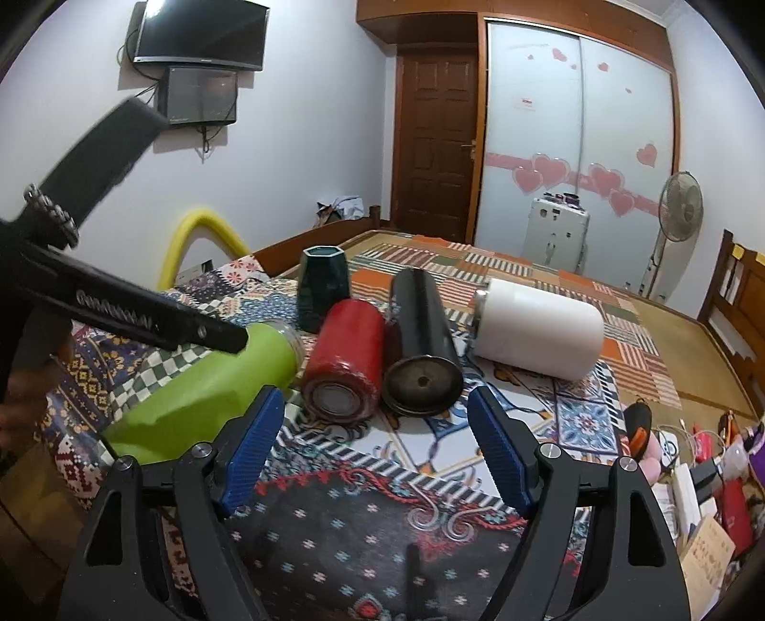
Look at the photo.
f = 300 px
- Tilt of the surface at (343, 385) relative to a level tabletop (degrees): 83 deg
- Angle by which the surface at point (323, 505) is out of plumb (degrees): 90 deg
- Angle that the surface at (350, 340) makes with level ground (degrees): 12 deg
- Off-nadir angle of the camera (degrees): 62 deg
